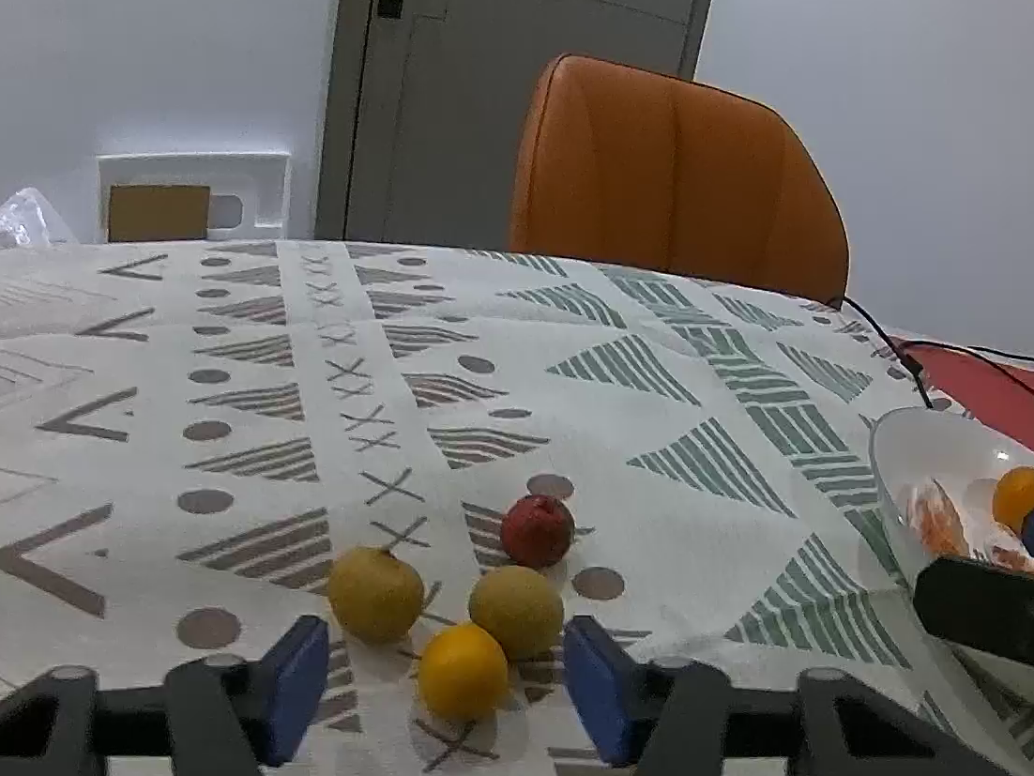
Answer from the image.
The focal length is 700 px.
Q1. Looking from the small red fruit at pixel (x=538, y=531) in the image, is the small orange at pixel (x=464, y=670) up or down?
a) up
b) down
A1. b)

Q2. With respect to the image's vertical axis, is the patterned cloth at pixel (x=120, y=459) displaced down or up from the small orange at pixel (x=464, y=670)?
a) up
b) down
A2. a)

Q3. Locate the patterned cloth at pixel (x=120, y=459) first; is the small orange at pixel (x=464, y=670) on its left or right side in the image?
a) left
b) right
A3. b)

